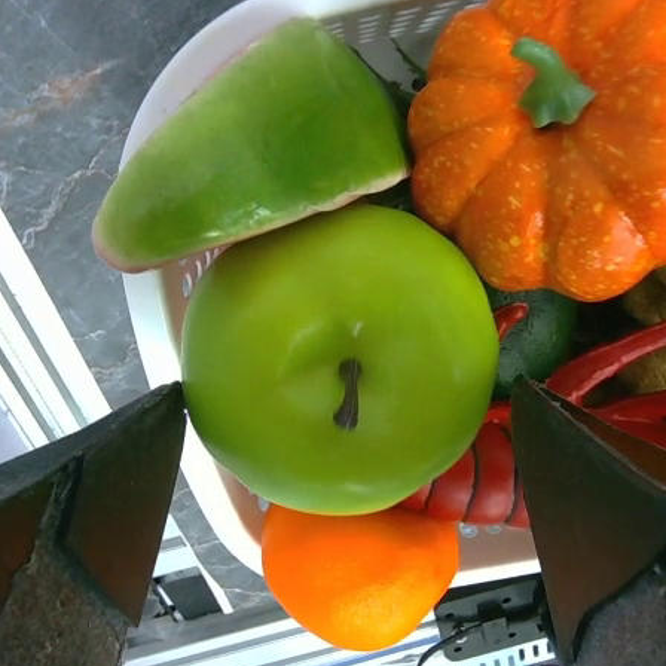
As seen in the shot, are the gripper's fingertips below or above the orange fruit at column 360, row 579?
Above
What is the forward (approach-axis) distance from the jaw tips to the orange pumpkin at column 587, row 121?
1 in
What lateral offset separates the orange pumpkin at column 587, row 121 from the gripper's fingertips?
2 in right
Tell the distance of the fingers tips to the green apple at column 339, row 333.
1 in
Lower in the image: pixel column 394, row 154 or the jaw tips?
The jaw tips
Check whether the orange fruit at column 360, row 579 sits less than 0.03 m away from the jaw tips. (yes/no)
No
